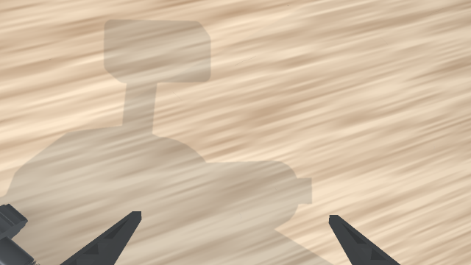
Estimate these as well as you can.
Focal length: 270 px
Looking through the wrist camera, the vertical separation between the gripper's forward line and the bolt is 0.9 cm down.
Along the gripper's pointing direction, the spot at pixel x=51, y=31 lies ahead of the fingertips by 4.9 cm.
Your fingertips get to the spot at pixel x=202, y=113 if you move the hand 2.3 cm to the left, 4.7 cm up and 5.4 cm forward.
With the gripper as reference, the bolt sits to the left.
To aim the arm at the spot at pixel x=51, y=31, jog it 11.5 cm to the left and 9.9 cm up.
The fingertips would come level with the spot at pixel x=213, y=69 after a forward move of 6.2 cm.
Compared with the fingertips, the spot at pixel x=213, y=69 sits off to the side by 1.5 cm to the left.
